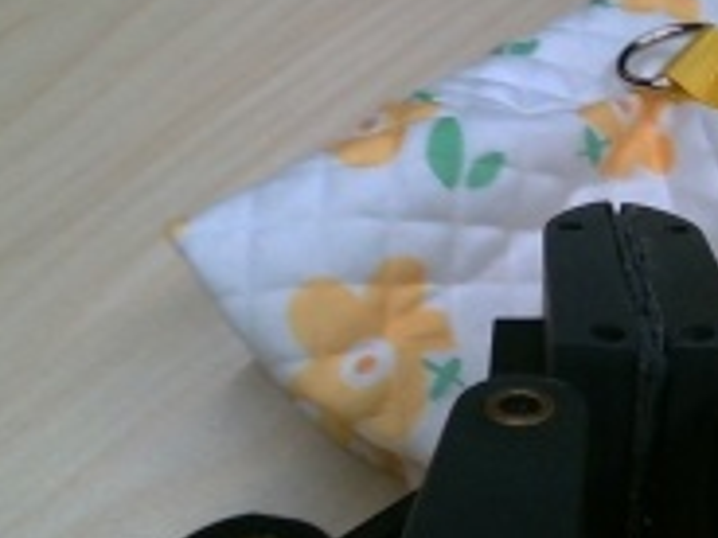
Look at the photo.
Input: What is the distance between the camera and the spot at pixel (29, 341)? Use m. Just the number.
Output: 0.183
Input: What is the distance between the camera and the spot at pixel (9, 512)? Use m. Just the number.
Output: 0.165
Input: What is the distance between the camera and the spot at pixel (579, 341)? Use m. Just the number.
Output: 0.074
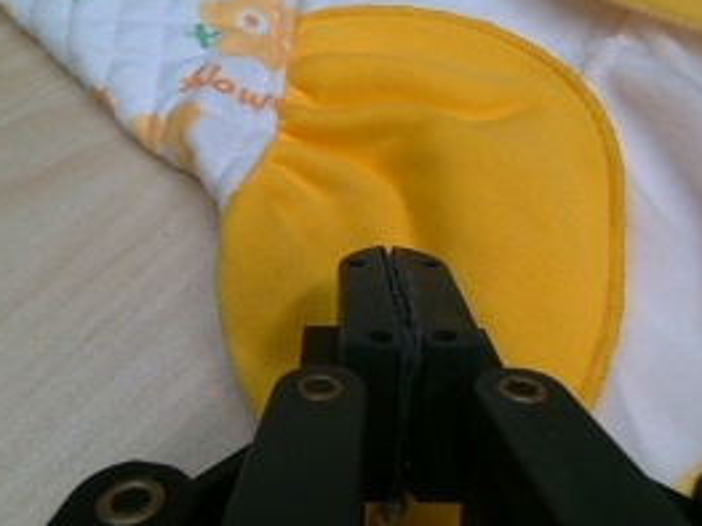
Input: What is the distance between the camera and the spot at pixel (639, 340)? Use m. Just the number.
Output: 0.118
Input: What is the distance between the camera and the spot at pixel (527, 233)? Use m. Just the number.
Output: 0.109
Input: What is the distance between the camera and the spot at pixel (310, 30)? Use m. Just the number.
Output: 0.146
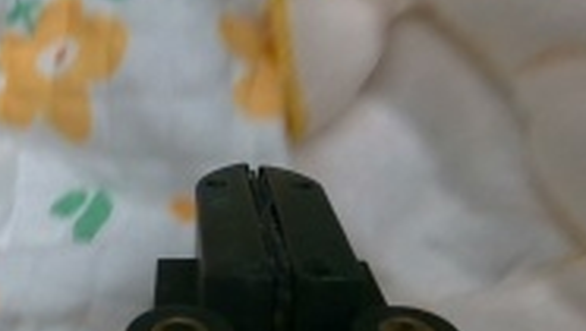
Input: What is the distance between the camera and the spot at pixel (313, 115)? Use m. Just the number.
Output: 0.125
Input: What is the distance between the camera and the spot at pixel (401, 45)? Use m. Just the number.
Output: 0.135
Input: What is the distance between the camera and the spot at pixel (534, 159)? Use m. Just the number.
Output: 0.148
